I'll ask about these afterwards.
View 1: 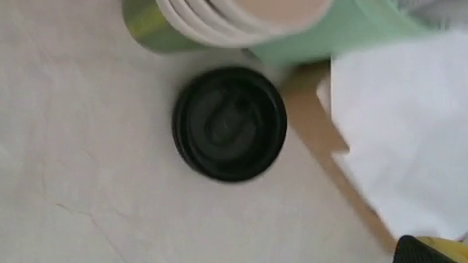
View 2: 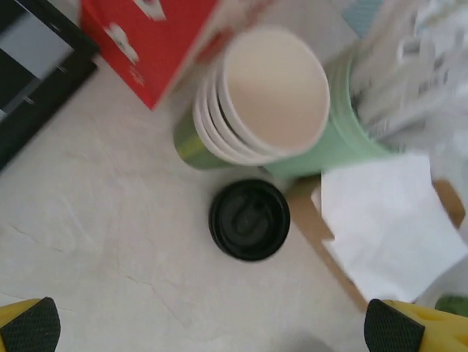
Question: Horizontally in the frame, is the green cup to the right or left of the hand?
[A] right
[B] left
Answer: A

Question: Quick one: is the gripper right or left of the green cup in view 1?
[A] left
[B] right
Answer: A

